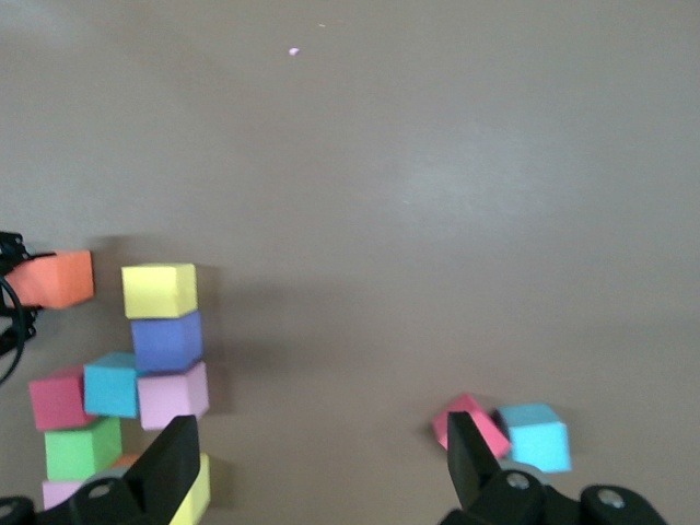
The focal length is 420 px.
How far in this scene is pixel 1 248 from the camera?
462 mm

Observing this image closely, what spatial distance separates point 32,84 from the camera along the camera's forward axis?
52.7cm

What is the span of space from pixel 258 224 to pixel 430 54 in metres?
0.297

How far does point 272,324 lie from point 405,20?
0.409 meters

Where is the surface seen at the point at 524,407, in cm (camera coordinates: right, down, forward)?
(21.9, 18.2, 53.6)

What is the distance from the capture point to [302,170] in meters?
0.526

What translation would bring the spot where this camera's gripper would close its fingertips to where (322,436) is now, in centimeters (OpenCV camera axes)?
(-2.9, 16.6, 38.8)

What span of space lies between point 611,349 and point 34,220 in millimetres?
757

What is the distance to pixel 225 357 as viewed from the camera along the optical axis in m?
0.547

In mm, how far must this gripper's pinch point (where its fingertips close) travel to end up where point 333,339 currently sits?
380

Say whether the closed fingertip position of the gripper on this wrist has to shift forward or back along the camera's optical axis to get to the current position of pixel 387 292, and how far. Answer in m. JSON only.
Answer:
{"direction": "forward", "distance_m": 0.371}

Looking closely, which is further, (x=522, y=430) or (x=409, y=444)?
(x=409, y=444)

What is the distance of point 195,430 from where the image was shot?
14.9cm

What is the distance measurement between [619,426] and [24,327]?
0.740 m

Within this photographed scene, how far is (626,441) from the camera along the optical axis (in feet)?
1.775

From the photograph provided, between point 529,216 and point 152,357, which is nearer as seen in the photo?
point 152,357

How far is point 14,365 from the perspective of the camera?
1.612 ft

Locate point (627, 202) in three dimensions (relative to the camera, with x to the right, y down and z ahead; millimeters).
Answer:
(339, -76, 518)

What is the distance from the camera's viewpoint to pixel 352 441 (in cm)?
55.0

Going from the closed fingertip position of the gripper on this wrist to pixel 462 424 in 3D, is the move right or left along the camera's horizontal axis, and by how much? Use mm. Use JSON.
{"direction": "right", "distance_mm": 46}

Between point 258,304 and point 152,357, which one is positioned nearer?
point 152,357

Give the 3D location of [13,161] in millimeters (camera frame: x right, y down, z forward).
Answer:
(-432, -131, 535)

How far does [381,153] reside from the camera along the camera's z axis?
522mm

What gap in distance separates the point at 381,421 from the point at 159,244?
0.365 metres

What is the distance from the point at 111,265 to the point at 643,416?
711 mm
